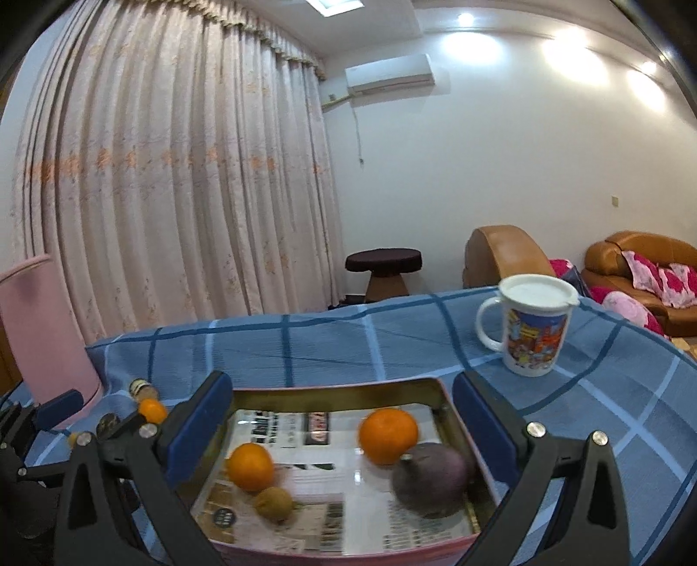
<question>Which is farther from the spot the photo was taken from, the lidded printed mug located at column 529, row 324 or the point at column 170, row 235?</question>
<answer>point at column 170, row 235</answer>
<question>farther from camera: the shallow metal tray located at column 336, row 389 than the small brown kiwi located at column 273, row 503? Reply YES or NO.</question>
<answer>YES</answer>
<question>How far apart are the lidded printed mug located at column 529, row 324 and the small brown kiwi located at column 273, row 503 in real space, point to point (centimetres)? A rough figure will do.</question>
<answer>27</answer>
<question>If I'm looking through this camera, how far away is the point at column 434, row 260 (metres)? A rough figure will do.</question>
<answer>2.39</answer>
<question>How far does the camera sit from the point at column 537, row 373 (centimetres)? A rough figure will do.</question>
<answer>24</answer>
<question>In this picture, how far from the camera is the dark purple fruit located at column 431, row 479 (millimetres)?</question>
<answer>119</answer>
